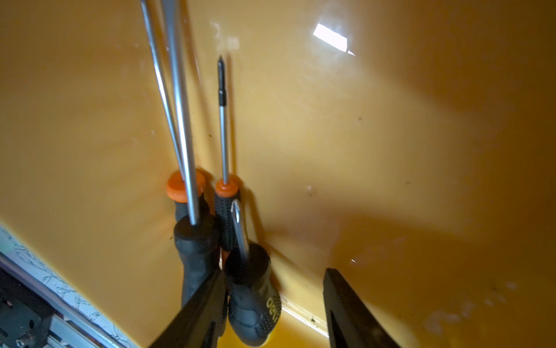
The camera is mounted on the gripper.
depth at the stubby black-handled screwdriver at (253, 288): 9.9cm.
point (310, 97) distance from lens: 7.0cm.
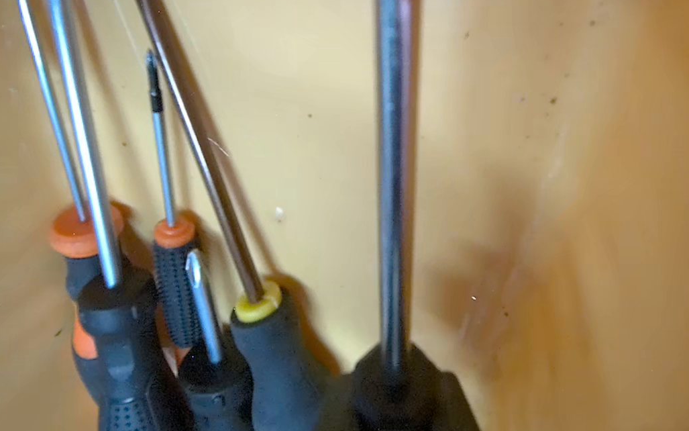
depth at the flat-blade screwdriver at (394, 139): 7.0cm.
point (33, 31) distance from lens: 11.8cm.
